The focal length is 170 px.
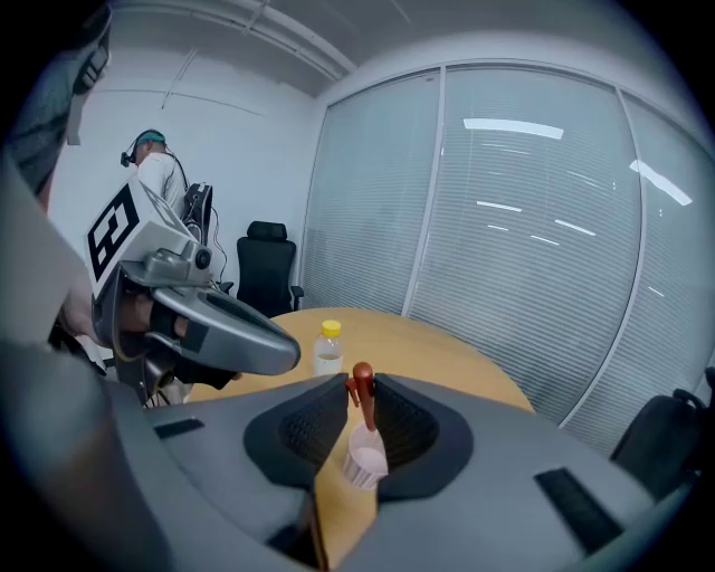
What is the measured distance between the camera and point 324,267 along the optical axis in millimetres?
1320

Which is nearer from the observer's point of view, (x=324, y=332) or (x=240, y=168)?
(x=324, y=332)

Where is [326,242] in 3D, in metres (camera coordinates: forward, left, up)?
(1.271, 0.249, 0.339)

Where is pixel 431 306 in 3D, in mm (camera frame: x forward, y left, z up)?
(852, -387, -106)

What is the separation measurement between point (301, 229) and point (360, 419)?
1487 mm

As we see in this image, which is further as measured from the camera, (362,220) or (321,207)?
(321,207)

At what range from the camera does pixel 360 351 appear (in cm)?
56.4

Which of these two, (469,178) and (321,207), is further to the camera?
(321,207)

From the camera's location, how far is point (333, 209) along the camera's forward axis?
118.0cm

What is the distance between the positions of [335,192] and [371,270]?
0.65 metres

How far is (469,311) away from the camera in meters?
0.73

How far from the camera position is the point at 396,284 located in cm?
96.1

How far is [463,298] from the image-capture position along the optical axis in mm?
745

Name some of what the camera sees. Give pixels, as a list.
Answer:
- red pen (365, 406)

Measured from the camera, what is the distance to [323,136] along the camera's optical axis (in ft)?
3.76

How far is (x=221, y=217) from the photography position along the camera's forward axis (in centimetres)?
106.6

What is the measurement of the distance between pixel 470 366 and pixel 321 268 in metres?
1.18

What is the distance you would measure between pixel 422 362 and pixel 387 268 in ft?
1.89
